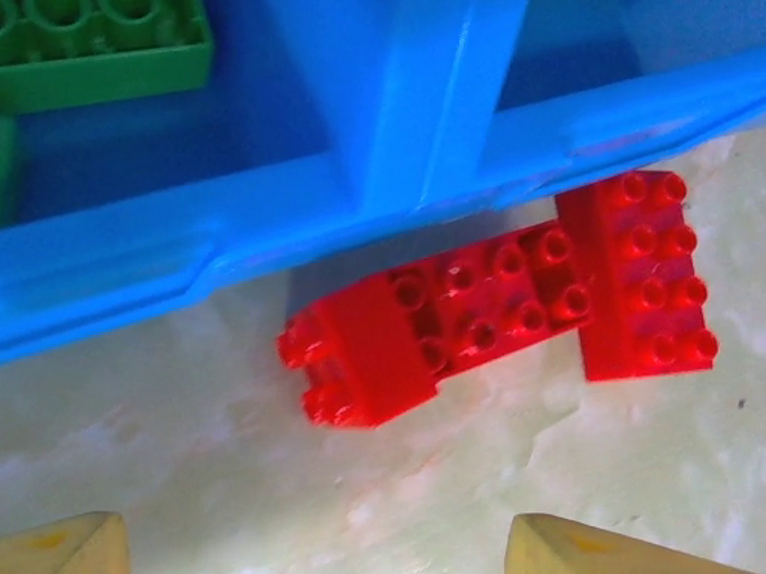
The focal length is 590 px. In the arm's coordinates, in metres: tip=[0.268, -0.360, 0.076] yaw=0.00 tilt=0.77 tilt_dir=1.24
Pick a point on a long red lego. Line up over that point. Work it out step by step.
Long red lego: pixel (437, 323)
Where the gripper would land: (247, 484)
Gap right in the picture ≈ 0.045 m
Gap up in the picture ≈ 0.041 m
Picture right, in the arm's axes = (cos(yaw), sin(yaw)) = (cos(0.00), sin(0.00)) = (1.000, 0.000)
Picture up, in the arm's axes = (-sin(yaw), cos(yaw)) = (0.000, 1.000)
Move = gap right × picture right + gap up × picture up = 0.045 × (1.000, 0.000) + 0.041 × (0.000, 1.000) = (0.045, 0.041) m
New position = tip + move = (0.268, -0.360) + (0.045, 0.041) = (0.313, -0.319) m
Length of the move = √(0.045² + 0.041²) = 0.061 m
Lined up before the move (within 0.02 m)? 0.061 ≥ 0.02, so no
